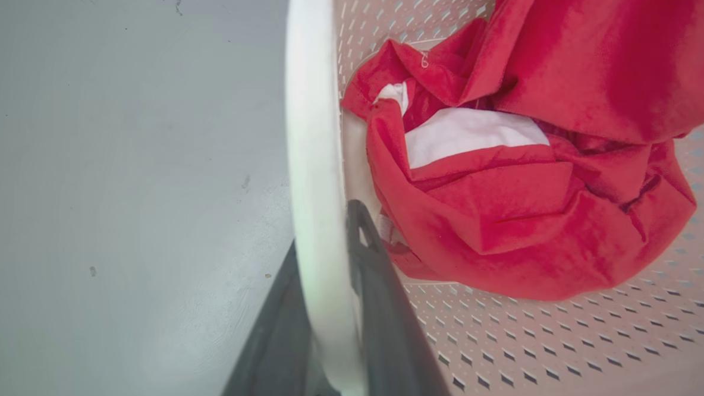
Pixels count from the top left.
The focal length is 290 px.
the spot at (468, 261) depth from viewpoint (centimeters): 21.2
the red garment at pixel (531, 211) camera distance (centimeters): 20.4
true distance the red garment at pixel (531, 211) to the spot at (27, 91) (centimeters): 67.6
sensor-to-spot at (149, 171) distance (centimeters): 41.2
